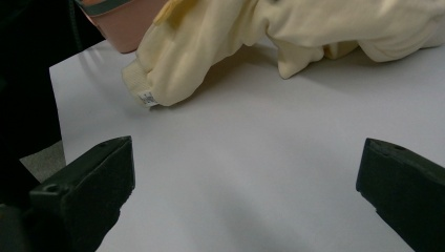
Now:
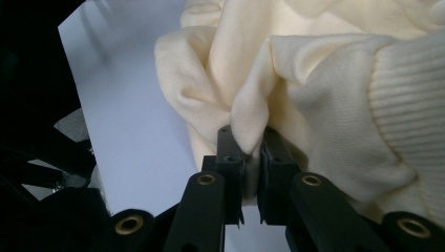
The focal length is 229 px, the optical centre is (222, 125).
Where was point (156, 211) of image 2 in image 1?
hidden
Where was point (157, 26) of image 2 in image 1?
hidden
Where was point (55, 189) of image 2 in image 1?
out of view
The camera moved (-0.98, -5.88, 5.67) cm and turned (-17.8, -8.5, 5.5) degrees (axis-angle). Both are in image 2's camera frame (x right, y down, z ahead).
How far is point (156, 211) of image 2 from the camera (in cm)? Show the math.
In image 1: hidden, so can't triangulate
Depth by eye ≈ 16.4 cm
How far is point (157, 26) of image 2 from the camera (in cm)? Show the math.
In image 1: hidden, so can't triangulate
Depth by eye ≈ 26.8 cm
